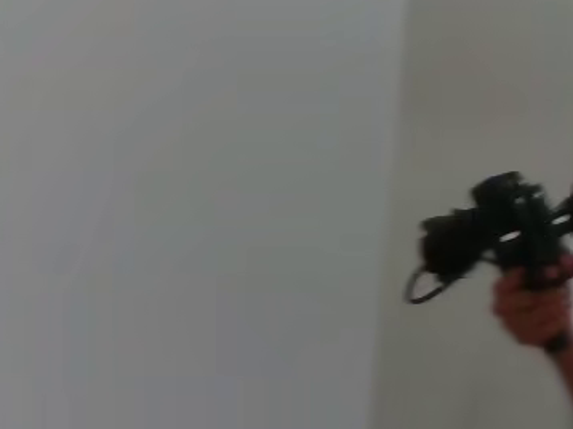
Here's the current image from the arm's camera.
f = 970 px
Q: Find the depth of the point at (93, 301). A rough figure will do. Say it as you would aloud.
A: Eighty-three centimetres.
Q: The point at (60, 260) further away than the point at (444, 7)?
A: No.
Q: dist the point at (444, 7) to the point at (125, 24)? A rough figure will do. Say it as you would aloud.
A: One hundred forty-two centimetres.
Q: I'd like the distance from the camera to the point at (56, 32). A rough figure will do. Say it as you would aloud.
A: Eighty-nine centimetres.
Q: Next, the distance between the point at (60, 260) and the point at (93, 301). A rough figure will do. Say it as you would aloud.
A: Five centimetres.
